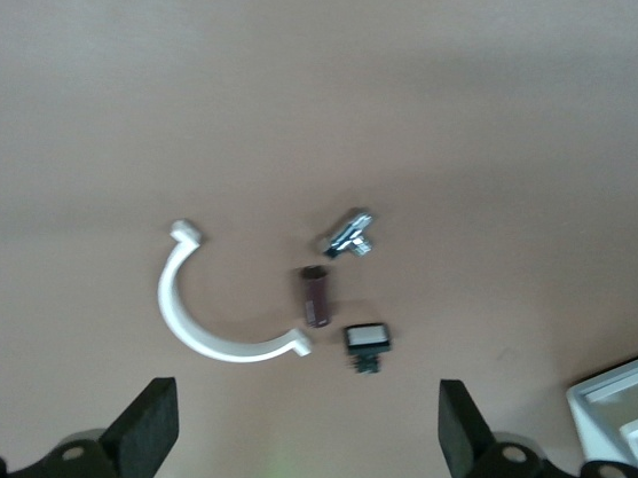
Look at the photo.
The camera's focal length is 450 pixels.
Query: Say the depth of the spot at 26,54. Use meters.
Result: Estimated at 0.38 m.
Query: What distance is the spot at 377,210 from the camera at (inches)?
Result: Roughly 18 in.
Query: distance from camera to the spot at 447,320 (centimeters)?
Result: Looks like 52 cm.
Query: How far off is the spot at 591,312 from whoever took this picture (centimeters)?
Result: 53 cm from the camera.
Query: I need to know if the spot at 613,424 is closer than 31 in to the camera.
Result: yep
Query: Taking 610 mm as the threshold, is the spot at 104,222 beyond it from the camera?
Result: nope
